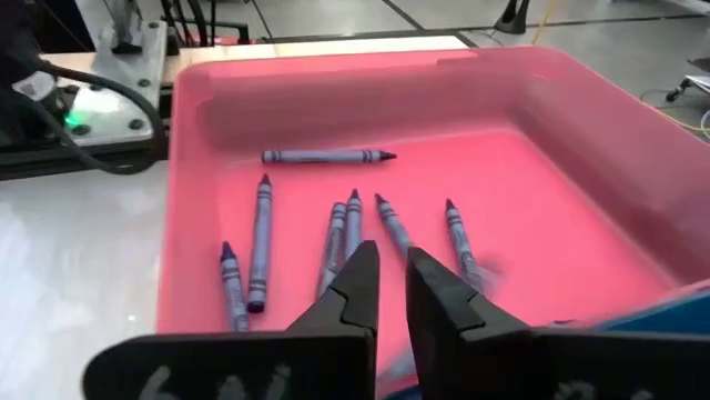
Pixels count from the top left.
Question: Should a hand pushing the grey-blue crayon seen at (262, 222) toward the gripper rest on its left side, camera's view?
Answer: yes

Question: Which side should I shove the pink tray seen at (570, 172) from, left or right, so it slides out of the frame across the more distant side edge?
Answer: right

Question: Would you need to add to the pink tray seen at (570, 172)'s x-coordinate to reach the centre's x?
Answer: no

